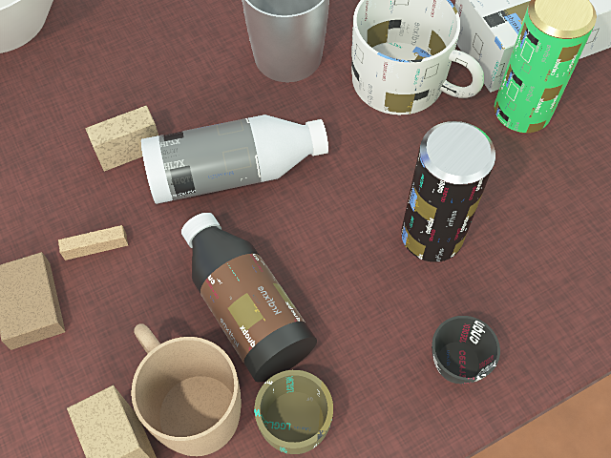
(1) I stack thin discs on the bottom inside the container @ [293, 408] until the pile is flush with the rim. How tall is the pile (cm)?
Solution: Around 3.4 cm.
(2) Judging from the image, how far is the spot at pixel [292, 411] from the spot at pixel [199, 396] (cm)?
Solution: Around 7.3 cm.
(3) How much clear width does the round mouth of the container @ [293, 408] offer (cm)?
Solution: Around 4.9 cm.
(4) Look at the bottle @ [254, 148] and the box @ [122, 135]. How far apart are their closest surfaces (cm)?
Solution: Around 0.9 cm.
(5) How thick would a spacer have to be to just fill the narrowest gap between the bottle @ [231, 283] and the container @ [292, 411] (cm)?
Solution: Around 0.8 cm.
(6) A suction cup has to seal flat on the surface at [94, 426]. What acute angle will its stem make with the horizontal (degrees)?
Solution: Around 90°.
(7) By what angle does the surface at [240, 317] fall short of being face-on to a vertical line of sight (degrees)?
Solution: Around 32°.
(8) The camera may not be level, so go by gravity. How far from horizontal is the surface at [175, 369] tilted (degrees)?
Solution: Around 85°.
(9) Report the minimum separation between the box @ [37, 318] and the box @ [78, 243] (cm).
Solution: Around 1.3 cm.
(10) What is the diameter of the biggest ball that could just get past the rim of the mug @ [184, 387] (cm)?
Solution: Around 6.7 cm.
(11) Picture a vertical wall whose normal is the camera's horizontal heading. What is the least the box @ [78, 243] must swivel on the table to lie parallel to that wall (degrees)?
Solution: Around 15°.
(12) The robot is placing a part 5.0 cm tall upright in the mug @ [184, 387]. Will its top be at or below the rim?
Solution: Yes.
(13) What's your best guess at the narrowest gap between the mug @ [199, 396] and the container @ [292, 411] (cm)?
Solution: Around 1.0 cm.
